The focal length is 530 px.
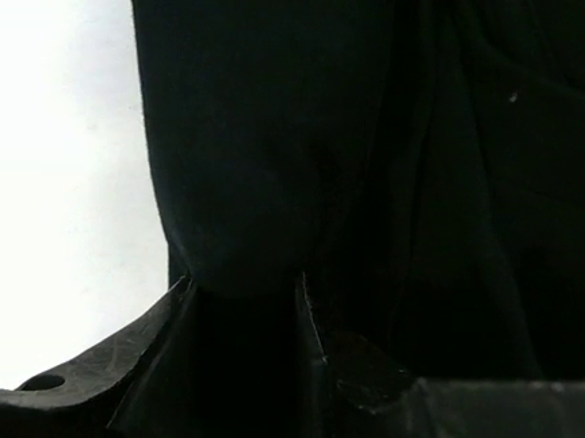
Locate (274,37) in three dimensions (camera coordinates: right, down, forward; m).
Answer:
(-0.004, -0.038, 0.111)

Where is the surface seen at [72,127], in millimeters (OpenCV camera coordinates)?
(-93, -39, 220)

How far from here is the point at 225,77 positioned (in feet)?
0.370

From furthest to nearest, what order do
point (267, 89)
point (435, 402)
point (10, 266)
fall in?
1. point (10, 266)
2. point (267, 89)
3. point (435, 402)

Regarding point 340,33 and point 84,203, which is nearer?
point 340,33

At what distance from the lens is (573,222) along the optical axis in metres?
0.127

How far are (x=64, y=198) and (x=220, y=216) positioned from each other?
0.464 feet

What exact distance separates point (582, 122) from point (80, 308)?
20.9 cm

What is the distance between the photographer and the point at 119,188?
213 mm

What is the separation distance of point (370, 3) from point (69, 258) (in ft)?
0.588

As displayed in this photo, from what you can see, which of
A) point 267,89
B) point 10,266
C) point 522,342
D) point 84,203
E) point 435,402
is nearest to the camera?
point 435,402

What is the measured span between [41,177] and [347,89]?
17.1 cm

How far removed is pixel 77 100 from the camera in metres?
0.216

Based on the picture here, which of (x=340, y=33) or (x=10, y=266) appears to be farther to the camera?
(x=10, y=266)

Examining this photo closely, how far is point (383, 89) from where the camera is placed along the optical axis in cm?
13.4

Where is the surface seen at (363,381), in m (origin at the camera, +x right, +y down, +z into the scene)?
(0.010, 0.023, 0.077)

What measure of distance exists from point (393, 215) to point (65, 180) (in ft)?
0.504

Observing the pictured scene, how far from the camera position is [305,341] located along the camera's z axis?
3.98 inches

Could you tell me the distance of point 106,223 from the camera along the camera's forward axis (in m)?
0.221

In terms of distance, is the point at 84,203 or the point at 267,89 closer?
the point at 267,89

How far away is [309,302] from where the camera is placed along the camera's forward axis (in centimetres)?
11.8

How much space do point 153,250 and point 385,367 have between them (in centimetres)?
14.4

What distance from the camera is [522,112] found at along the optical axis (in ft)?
0.418
